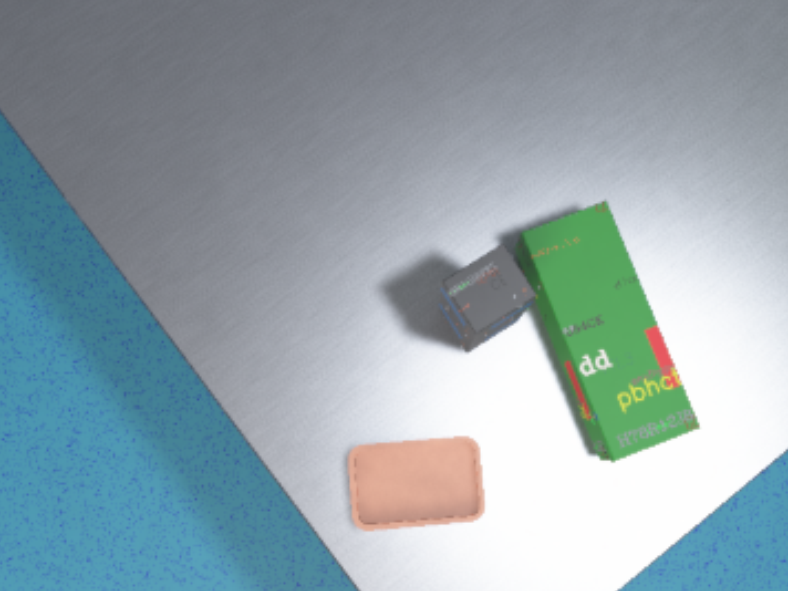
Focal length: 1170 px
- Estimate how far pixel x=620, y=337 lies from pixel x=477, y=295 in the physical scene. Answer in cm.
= 14.4
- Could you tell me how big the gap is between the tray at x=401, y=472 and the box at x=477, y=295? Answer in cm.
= 6.1
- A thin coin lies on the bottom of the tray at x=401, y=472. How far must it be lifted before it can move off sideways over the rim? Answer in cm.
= 0.8
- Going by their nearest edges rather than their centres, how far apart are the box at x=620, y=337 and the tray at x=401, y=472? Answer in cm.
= 8.1
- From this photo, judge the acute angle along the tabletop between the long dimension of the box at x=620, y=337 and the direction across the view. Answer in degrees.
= 69
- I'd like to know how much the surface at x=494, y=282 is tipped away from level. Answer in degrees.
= 0
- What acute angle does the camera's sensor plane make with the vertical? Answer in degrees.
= 83
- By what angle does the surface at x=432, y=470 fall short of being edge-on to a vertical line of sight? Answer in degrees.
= 90
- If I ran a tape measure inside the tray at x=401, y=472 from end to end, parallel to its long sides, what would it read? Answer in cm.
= 9.0
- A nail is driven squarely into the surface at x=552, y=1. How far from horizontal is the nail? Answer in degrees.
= 90
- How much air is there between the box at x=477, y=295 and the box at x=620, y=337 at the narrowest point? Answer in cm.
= 1.9
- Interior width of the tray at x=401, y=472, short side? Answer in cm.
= 5.4
